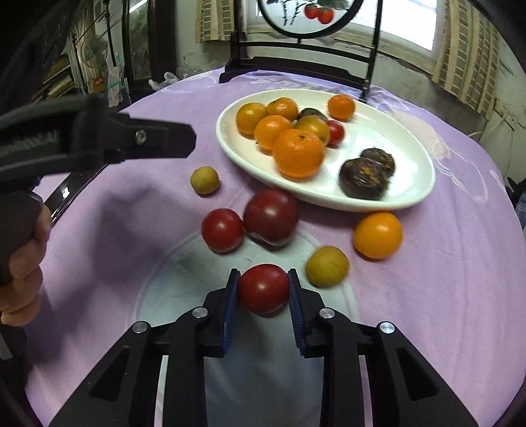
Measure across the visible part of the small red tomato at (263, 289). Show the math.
Physical size ≈ 2.9 cm
Edges: (263, 263), (263, 314)
Size in the image = 314 - 263 = 51 px
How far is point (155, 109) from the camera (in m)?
0.309
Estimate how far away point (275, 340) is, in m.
0.109
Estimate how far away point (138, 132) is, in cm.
6.3
